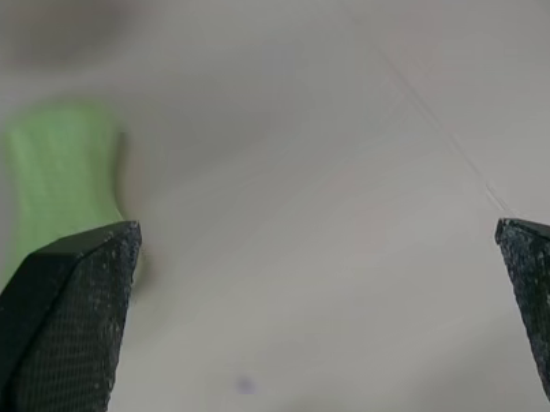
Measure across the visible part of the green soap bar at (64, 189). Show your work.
Physical size ≈ 3.6 cm
Edges: (15, 191), (115, 188)
Size in the image = √((115 − 15)² + (191 − 188)²) = 100 px
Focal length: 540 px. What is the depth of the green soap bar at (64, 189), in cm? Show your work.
Depth = focal length × physical size ÷ size in the image = 540 × 3.6 ÷ 100 = 19.4 cm
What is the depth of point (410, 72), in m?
0.248
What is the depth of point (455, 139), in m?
0.231
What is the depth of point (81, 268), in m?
0.073
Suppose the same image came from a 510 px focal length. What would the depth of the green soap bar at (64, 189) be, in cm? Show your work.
Depth = focal length × physical size ÷ size in the image = 510 × 3.6 ÷ 100 = 18.4 cm
